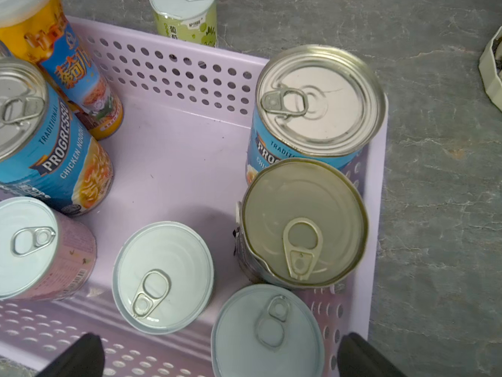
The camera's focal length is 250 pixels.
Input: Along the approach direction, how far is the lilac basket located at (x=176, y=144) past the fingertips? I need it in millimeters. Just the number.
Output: 221
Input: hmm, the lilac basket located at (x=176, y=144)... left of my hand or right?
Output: left
